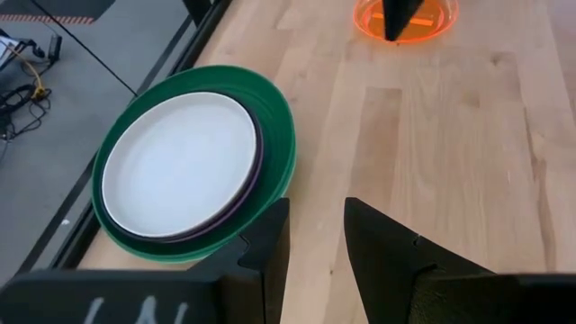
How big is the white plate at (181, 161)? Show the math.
Physical span ≈ 18.8 cm
Edges: (108, 212), (250, 117)
Apparent span = √((250 - 108)² + (212 - 117)²) = 171 px
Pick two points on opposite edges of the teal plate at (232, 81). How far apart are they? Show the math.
Physical span ≈ 25.1 cm
Edges: (107, 232), (278, 90)
Apparent span = √((278 - 107)² + (232 - 90)²) = 222 px
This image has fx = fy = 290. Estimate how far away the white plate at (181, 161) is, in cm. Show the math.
Depth = focal length × physical span / apparent span = 290 × 18.8 / 171 = 31.9 cm
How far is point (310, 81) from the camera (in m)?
0.439
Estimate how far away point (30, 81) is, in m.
2.145
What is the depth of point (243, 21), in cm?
55.5
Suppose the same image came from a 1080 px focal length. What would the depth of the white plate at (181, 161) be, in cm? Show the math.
Depth = focal length × physical span / apparent span = 1080 × 18.8 / 171 = 118.7 cm
